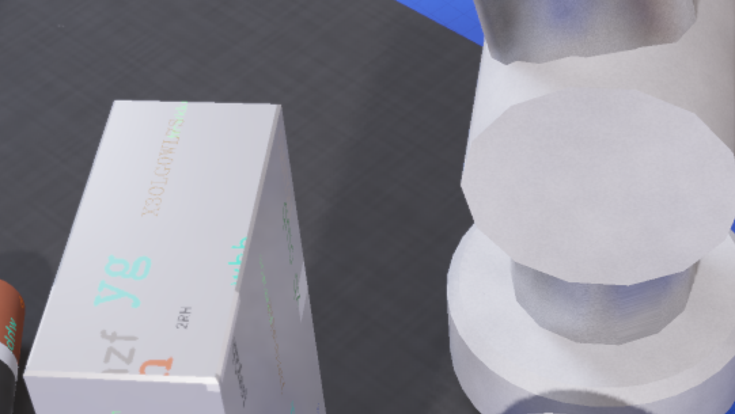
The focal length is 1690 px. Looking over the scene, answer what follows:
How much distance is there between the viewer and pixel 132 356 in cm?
33.6

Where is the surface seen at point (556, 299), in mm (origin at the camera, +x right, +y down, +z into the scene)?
(57, 28, 507)

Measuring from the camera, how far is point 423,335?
0.567 metres

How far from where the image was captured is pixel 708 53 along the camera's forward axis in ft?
1.471

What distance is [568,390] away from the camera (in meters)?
0.504

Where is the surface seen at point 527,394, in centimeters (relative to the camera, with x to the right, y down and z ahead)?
(4.8, 5.7, 51.0)

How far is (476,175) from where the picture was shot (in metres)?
0.454

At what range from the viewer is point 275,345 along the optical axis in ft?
1.274

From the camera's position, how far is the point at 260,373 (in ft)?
1.220

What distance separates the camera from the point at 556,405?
50.7 centimetres

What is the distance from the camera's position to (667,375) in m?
0.504

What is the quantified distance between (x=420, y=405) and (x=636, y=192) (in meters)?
0.131

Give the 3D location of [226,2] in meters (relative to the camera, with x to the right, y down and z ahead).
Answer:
(-0.059, -0.085, 0.703)
